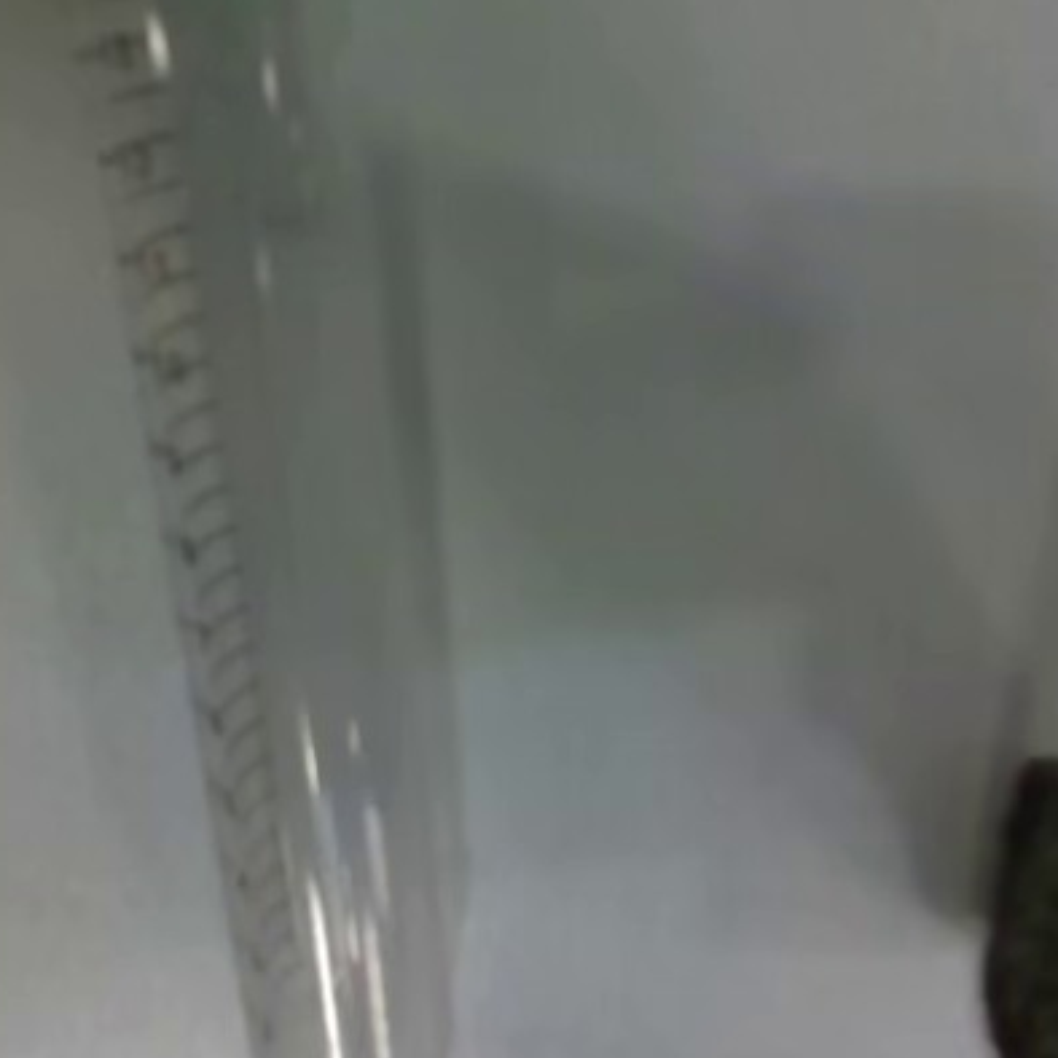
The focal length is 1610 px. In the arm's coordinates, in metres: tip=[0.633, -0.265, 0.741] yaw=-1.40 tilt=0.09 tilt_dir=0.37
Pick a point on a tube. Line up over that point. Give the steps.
Tube: pixel (275, 567)
Going straight down, the gripper lands at: (406, 837)
Offset right in the picture ≈ -0.009 m
Offset up in the picture ≈ 0.022 m
Picture right, in the arm's axes = (cos(yaw), sin(yaw)) = (cos(-1.40), sin(-1.40)) = (0.170, -0.985)
Picture up, in the arm's axes = (-sin(yaw), cos(yaw)) = (0.985, 0.170)
Move = offset right · picture right + offset up · picture up = -0.009 · (0.170, -0.985) + 0.022 · (0.985, 0.170) = (0.020, 0.013) m
New position = tip + move = (0.633, -0.265) + (0.020, 0.013) = (0.653, -0.252) m
Length of the move = √(0.020² + 0.013²) = 0.024 m
Lined up before the move (within 0.02 m)? 0.024 ≥ 0.02, so no
